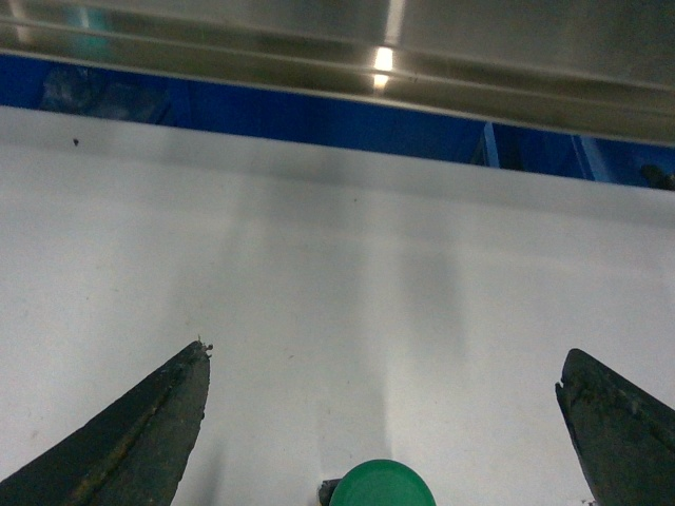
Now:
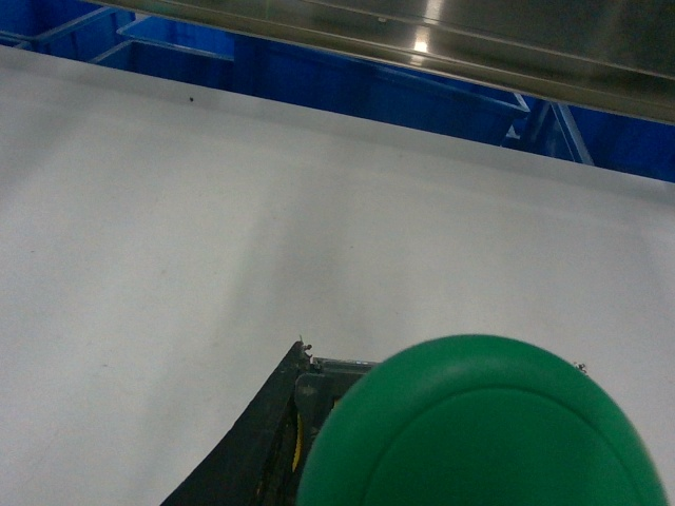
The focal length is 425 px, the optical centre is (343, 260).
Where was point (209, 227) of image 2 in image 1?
[95, 352]
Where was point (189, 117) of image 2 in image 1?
[72, 172]
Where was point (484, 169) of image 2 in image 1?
[466, 207]
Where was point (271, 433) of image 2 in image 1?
on the gripper
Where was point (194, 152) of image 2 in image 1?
[78, 228]
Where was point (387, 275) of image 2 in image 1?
[340, 399]
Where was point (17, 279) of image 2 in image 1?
out of view
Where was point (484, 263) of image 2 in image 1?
[468, 359]
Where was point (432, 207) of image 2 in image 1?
[399, 277]
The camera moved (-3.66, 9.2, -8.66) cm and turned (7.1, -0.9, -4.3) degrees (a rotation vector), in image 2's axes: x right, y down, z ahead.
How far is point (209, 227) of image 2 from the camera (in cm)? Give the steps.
Same point in image 1: (95, 352)
Lens distortion: small
Without the rotation = (95, 352) rotated by (-7.1, 0.9, 4.3) degrees = (88, 388)
Shift in y = 388 - 227 = 161 px
Pixels from centre = 388 - 260 = 128 px
Depth = (focal length * move down - pixels from centre * move ahead) / shift = (425 * 9.2 - 128 * (-8.66)) / 161 = (3910 - (-1108.48)) / 161 = 5018.48 / 161 = 31.2 cm
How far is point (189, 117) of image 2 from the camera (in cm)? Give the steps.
Same point in image 1: (72, 172)
Lens distortion: small
Without the rotation = (72, 172) rotated by (-7.1, 0.9, 4.3) degrees = (92, 207)
Shift in x = 92 - 189 = -97 px
Pixels from centre = 92 - 343 = -251 px
Depth = (focal length * move right - pixels from centre * move ahead) / shift = (425 * (-3.66) - (-251) * (-8.66)) / (-97) = (-1555.5 - 2173.66) / (-97) = -3729.16 / (-97) = 38.4 cm
